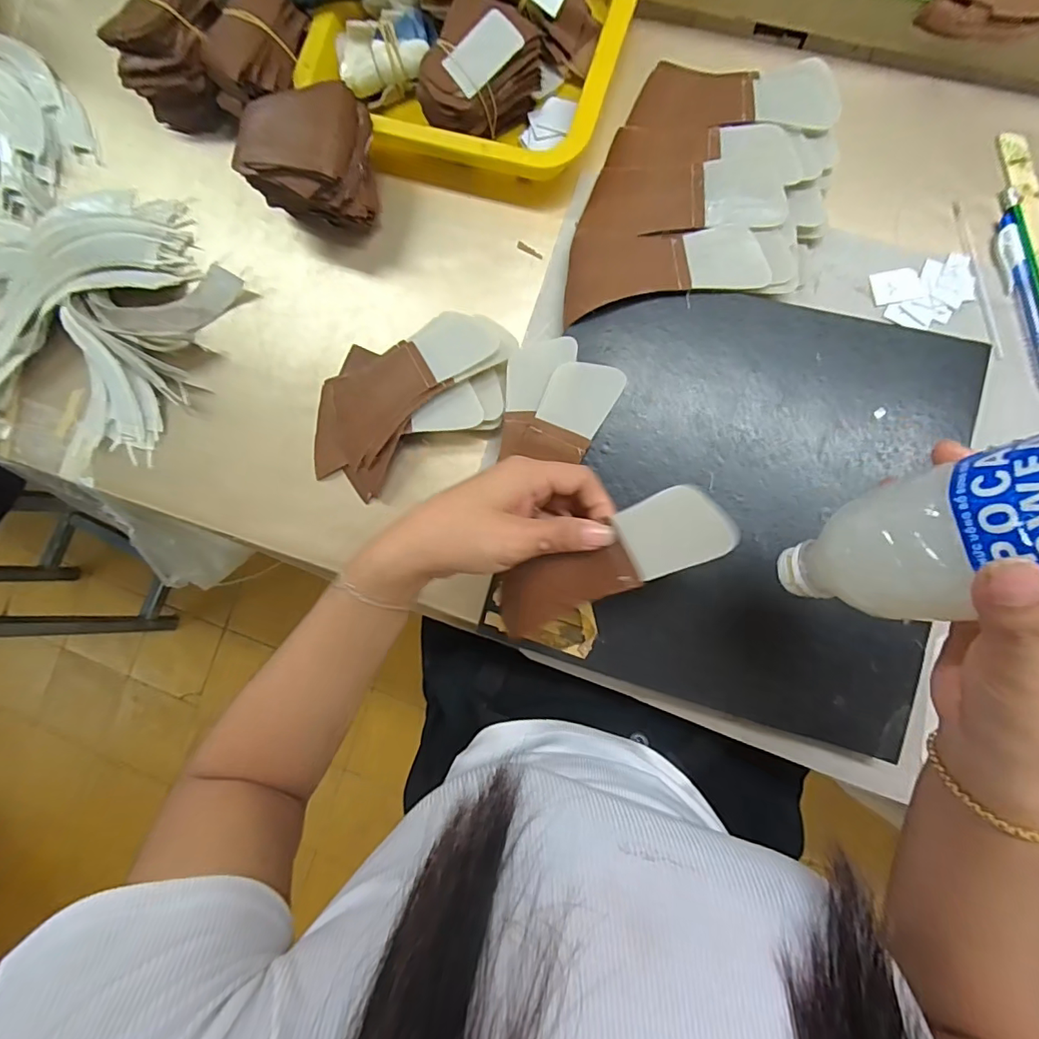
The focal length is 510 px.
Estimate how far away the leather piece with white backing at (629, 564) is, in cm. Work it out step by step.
Edges: (499, 606), (726, 513)
Physical size: about 14.9 cm
Size in pixels = sqrt((726 - 499)^2 + (606 - 513)^2) = 245 px
Distance from the camera = focal length * physical size / size in pixels = 510 * 14.9 / 245 = 31.0 cm
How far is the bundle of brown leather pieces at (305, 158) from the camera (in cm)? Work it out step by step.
Edges: (336, 81), (337, 228)
Physical size: about 12.1 cm
Size in pixels = sqrt((337 - 336)^2 + (228 - 81)^2) = 147 px
Distance from the camera = focal length * physical size / size in pixels = 510 * 12.1 / 147 = 42.0 cm
